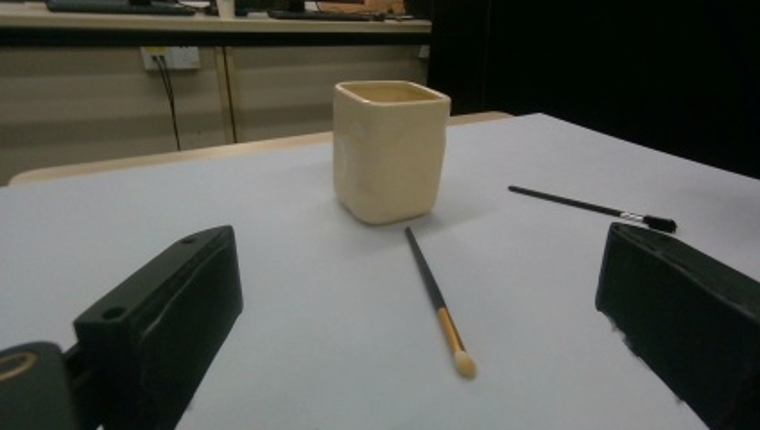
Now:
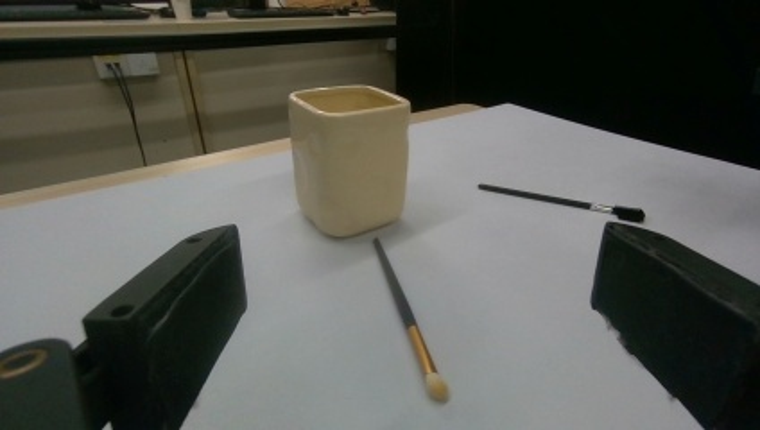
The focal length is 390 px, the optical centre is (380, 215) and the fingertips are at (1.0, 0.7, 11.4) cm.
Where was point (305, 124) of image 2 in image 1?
[349, 113]
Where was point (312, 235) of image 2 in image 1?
[347, 221]
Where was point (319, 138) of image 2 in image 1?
[362, 127]
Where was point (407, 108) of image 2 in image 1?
[447, 104]
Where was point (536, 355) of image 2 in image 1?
[562, 345]
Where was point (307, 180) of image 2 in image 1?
[346, 167]
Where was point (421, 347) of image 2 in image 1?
[450, 328]
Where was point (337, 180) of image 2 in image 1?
[376, 167]
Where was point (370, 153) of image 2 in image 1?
[409, 144]
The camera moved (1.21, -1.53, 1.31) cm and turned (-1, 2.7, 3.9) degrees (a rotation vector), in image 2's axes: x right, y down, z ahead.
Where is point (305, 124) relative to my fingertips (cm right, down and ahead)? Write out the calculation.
Same point in image 1: (349, 113)
Lens distortion: small
With the camera's turn undone = (349, 113) rotated by (1, -2.7, -3.9) degrees = (323, 108)
Shift in x = 323 - 305 = 18 px
Pixels from centre = 323 - 380 = -57 px
Depth = (focal length * move right - pixels from centre * move ahead) / shift = (390 * 1.21 - (-57) * 1.31) / 18 = (471.9 - (-74.67)) / 18 = 546.57 / 18 = 30.4 cm
Right of the camera = (x - centre x) * depth / focal length = (305 - 380) * 30.4 / 390 = -5.8 cm
Down from the camera = (y - centre y) * depth / focal length = (124 - 215) * 30.4 / 390 = -7.1 cm
Offset = (right, down, depth) - fingertips = (-5.8, -7.1, 30.4) - (1.0, 0.7, 11.4) = (-6.8, -7.8, 19.0) cm
Would the fingertips close on that exact spot? no
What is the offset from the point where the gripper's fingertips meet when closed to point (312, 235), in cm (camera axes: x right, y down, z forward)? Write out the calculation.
Same point in image 1: (347, 221)
Lens distortion: small
With the camera's turn undone = (347, 221) rotated by (1, -2.7, -3.9) degrees = (329, 217)
Shift in y = 217 - 235 = -18 px
Pixels from centre = 217 - 215 = 2 px
Depth = (focal length * move down - pixels from centre * move ahead) / shift = (390 * (-1.53) - 2 * 1.31) / (-18) = (-596.7 - 2.62) / (-18) = -599.32 / (-18) = 33.3 cm
Right of the camera = (x - centre x) * depth / focal length = (312 - 380) * 33.3 / 390 = -5.8 cm
Down from the camera = (y - centre y) * depth / focal length = (235 - 215) * 33.3 / 390 = 1.7 cm
Offset = (right, down, depth) - fingertips = (-5.8, 1.7, 33.3) - (1.0, 0.7, 11.4) = (-6.8, 1.0, 21.9) cm
Would the fingertips close on that exact spot? no
